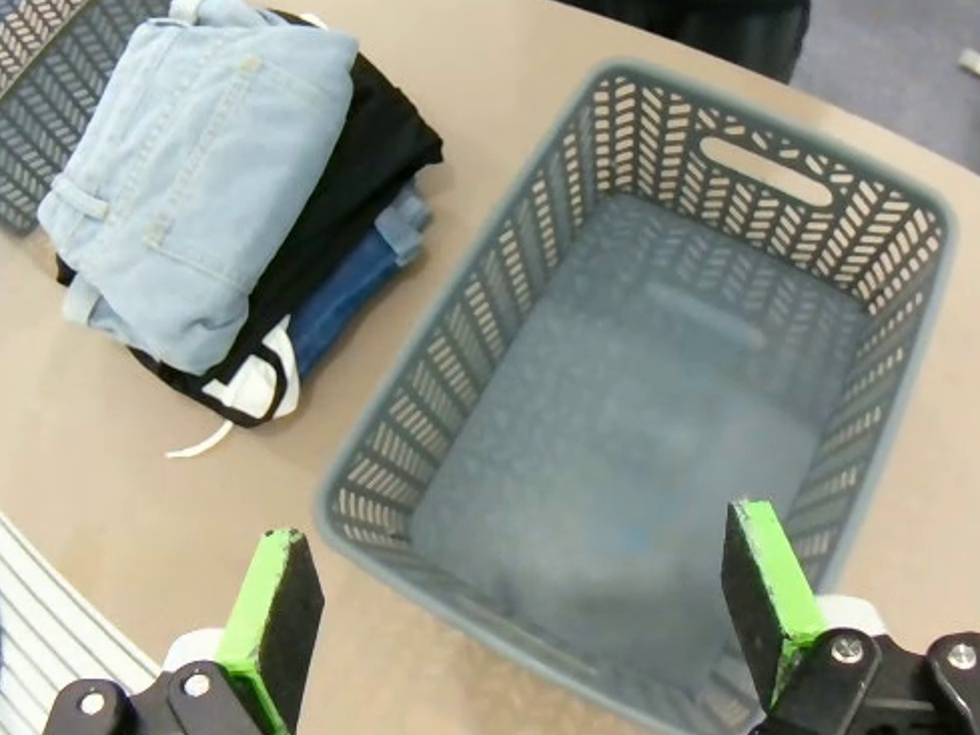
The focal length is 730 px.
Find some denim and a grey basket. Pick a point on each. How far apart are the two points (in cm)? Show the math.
Denim: at (189, 179), depth ≈ 39.0 cm
Grey basket: at (666, 339), depth ≈ 46.0 cm
Difference across the image ≈ 30.4 cm
Depth difference = 46.0 - 39.0 = 7.0 cm
Distance = √(difference across the image² + depth difference²) = √(30.4² + 7.0²) = 31.2 cm
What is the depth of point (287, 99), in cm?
39.7
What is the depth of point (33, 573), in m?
0.562
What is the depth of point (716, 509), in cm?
42.1
